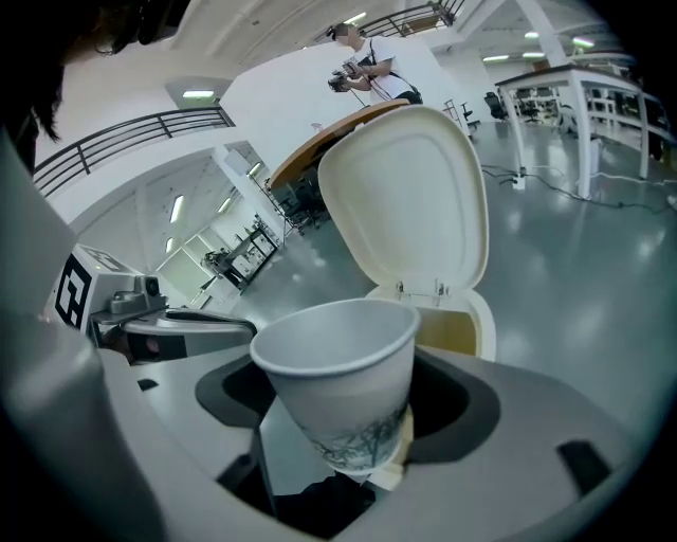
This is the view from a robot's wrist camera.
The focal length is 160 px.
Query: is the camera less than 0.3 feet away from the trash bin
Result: No
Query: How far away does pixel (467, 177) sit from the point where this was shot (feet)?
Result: 0.4 feet
